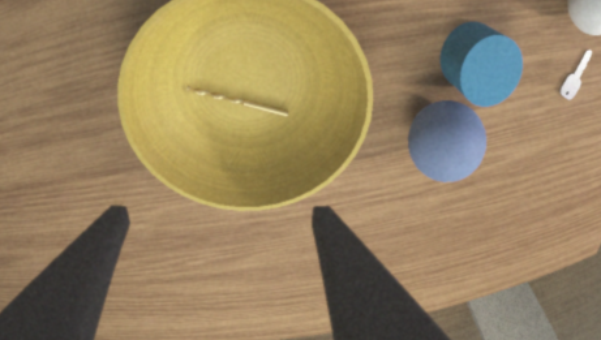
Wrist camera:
please estimate depth for the surface at (320, 128)
Estimated at 25.5 centimeters.

How far is the bowl at (253, 67) from where the picture was taken?
It's roughly 24.0 centimeters from the lens.

Find the depth of the cylinder at (481, 63).
The camera is 22.3 centimeters from the cylinder at (481, 63).

